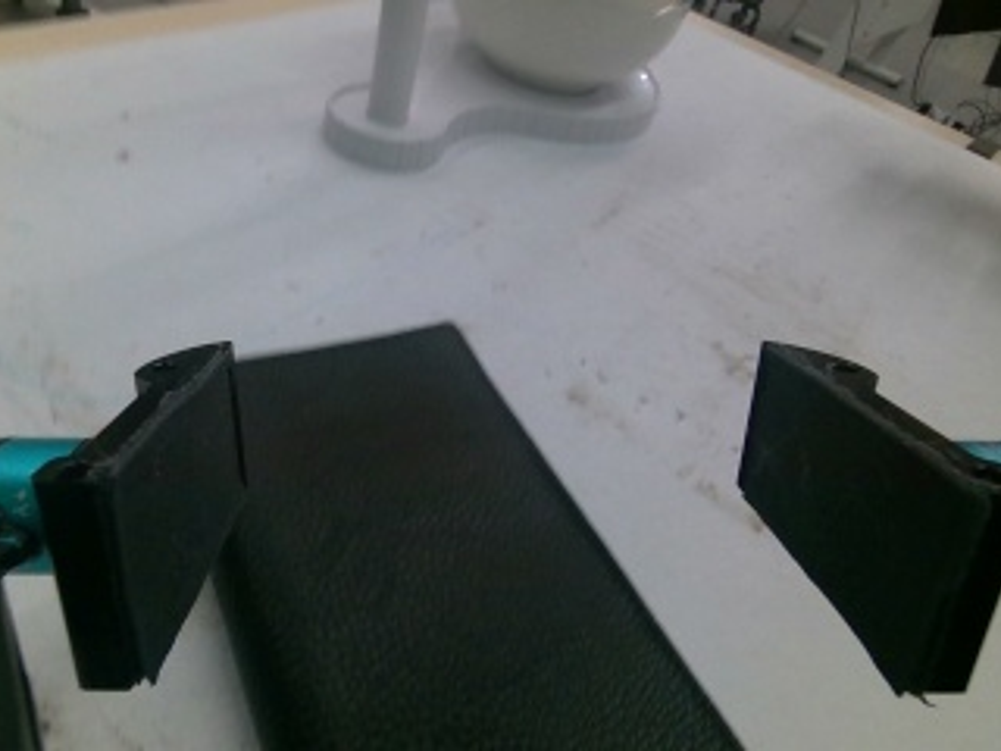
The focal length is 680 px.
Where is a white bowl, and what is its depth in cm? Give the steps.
Location: (567, 45)
Opposite edges: (477, 46), (664, 46)
Span in pixels = 664 - 477 = 187 px
Real span ≈ 10.0 cm
Distance = focal length * real span / span in pixels = 680 * 10.0 / 187 = 36.4 cm
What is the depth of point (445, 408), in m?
0.198
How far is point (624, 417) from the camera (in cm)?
23.6
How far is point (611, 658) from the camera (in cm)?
15.5
